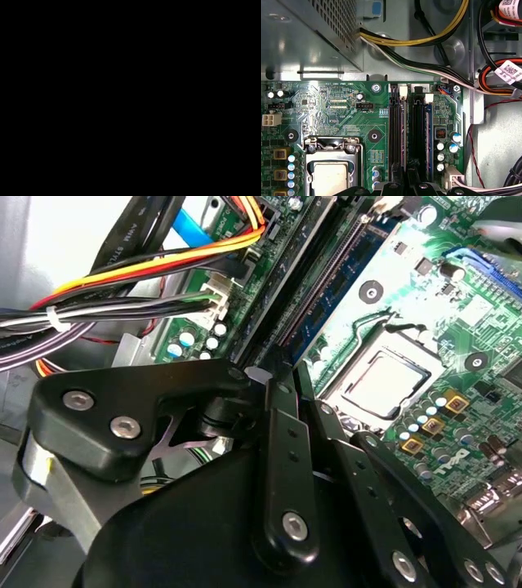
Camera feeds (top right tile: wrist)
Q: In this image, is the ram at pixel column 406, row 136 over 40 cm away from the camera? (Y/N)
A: N
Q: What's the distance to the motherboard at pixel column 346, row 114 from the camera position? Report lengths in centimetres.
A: 18.4 cm
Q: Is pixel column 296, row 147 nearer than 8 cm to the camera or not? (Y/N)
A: N
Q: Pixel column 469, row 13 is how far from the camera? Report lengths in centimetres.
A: 19.0 cm
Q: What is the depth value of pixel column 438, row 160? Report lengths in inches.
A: 6.9 in
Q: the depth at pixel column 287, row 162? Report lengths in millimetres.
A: 182 mm
